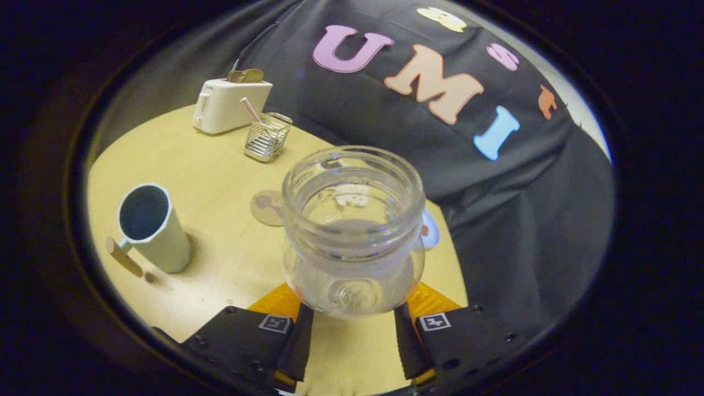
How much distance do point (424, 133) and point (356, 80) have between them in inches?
14.62

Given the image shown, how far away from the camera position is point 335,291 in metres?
0.086

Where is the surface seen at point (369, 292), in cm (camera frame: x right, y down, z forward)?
(0.7, 5.4, 8.6)

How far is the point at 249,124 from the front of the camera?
0.459m

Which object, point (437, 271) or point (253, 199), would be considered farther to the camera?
point (437, 271)

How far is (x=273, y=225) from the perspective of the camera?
0.930 feet

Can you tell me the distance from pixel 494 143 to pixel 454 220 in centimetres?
46.1

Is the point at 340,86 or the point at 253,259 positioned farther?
the point at 340,86

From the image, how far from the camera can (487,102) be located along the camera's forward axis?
0.457m

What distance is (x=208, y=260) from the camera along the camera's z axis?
186mm

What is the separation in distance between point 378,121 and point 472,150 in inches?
16.33

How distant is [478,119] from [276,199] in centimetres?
76.9

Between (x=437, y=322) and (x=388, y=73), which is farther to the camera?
(x=388, y=73)

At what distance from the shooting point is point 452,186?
70.7 cm

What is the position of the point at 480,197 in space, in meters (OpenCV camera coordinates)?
(0.576, -0.038, 0.691)

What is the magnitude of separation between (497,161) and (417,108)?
0.435m

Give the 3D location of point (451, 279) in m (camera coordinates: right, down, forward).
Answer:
(0.262, 0.235, 0.405)

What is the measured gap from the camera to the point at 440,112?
553 millimetres

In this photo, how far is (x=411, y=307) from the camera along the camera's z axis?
8.9 centimetres

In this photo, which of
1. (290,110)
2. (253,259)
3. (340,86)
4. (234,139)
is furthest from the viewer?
(290,110)

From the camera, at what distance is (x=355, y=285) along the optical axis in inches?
3.39

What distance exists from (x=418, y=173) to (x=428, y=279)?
52.0 centimetres

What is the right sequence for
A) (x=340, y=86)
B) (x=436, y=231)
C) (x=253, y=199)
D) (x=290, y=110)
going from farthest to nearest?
(x=290, y=110)
(x=340, y=86)
(x=436, y=231)
(x=253, y=199)
